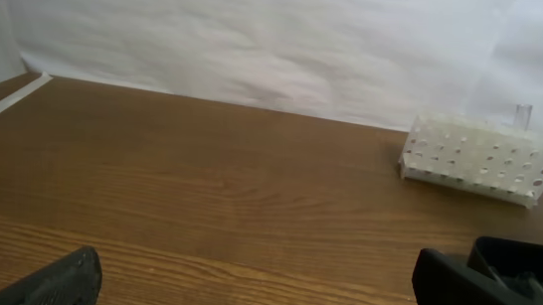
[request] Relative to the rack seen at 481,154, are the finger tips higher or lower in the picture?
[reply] Lower.
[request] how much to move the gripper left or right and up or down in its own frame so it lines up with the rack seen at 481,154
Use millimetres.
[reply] Right by 294 mm, down by 121 mm.
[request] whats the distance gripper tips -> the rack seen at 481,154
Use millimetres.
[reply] 449 mm.
